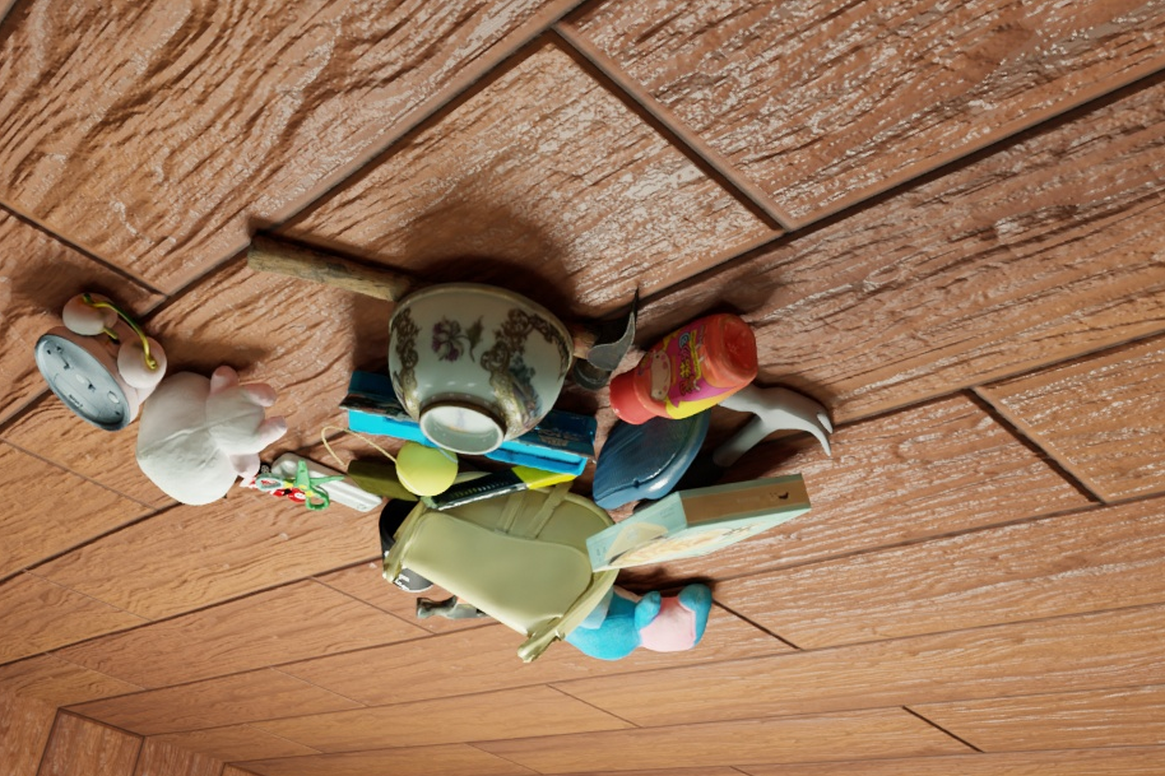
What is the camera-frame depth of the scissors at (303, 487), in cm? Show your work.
Opposite edges: (261, 471), (331, 501)
Actual size parallel to the image plane ≈ 8.8 cm
Apparent size = √((331 − 261)² + (501 − 471)²) = 76 px
Focal length ≈ 1170 px
Depth = focal length × actual size ÷ apparent size = 1170 × 8.8 ÷ 76 = 135.5 cm
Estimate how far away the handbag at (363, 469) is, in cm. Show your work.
Opposite edges: (319, 435), (419, 498)
Actual size parallel to the image plane ≈ 12.8 cm
Apparent size = √((419 − 319)² + (498 − 435)²) = 118 px
Depth = focal length × actual size ÷ apparent size = 1170 × 12.8 ÷ 118 = 126.9 cm
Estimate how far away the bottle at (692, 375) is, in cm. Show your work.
Opposite edges: (615, 413), (753, 330)
Actual size parallel to the image plane ≈ 13.5 cm
Apparent size = √((753 − 615)² + (413 − 330)²) = 161 px
Depth = focal length × actual size ÷ apparent size = 1170 × 13.5 ÷ 161 = 98.1 cm
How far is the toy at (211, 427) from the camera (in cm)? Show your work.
Opposite edges: (137, 433), (285, 433)
Actual size parallel to the image plane ≈ 15.2 cm
Apparent size = 285 − 137 = 148 px
Depth = focal length × actual size ÷ apparent size = 1170 × 15.2 ÷ 148 = 120.2 cm
